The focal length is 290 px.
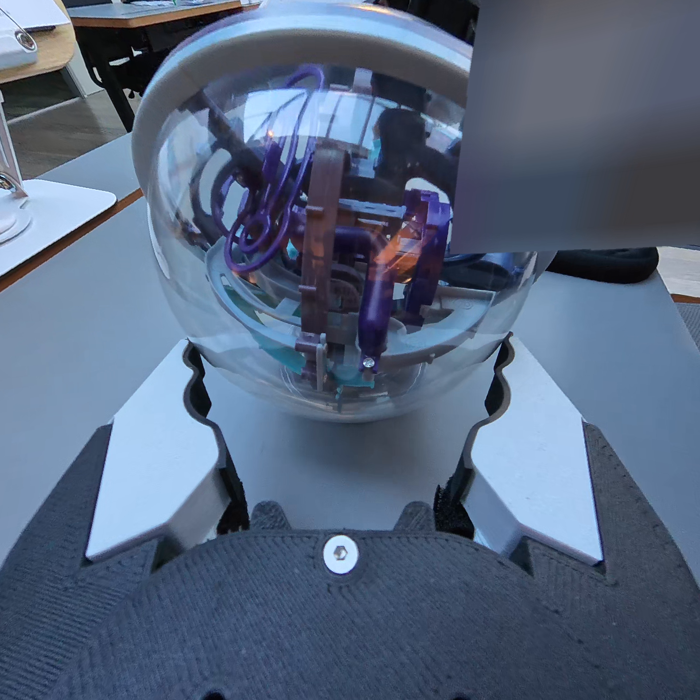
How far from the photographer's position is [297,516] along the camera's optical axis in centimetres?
15.9

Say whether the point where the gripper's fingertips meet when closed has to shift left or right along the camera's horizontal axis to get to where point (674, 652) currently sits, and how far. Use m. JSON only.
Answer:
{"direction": "right", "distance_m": 0.048}

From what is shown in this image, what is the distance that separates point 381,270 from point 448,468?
142mm

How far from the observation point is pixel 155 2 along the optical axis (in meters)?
1.932

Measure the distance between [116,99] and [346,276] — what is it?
2.701 meters

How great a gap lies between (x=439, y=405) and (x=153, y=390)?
16.4 cm

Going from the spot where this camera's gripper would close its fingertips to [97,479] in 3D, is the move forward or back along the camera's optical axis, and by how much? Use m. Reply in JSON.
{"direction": "back", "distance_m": 0.086}

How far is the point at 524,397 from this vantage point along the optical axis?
88 millimetres

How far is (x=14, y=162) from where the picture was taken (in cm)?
32.2

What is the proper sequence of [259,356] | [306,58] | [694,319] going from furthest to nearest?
[694,319] > [259,356] > [306,58]

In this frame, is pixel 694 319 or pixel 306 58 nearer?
pixel 306 58

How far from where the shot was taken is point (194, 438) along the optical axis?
7.6 cm

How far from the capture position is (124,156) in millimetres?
447

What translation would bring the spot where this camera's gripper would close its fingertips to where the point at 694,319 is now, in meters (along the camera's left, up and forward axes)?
(-0.381, 0.020, 0.171)

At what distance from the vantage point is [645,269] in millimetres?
265

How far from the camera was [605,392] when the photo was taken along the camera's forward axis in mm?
204

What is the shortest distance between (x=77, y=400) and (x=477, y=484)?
0.255 meters

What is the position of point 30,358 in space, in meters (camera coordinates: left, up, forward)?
(0.243, -0.006, 0.223)

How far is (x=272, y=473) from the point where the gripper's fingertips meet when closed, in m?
0.100

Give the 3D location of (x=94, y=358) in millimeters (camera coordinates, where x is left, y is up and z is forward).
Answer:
(194, -6, 223)

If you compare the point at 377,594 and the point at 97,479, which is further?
the point at 97,479

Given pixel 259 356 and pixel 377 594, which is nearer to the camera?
pixel 377 594

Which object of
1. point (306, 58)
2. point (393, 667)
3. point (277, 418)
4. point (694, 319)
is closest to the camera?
point (393, 667)

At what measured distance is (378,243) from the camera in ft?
0.250

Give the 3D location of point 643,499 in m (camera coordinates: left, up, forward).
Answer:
(-0.062, -0.031, 0.062)

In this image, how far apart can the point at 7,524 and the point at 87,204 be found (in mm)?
355

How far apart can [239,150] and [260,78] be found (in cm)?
1.5
